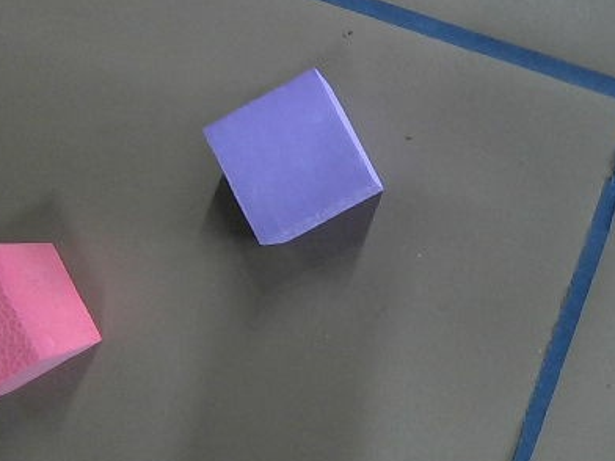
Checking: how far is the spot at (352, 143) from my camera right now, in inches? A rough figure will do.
13 inches

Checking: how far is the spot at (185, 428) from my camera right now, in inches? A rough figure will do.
16 inches

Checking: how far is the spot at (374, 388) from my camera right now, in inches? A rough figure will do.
15 inches

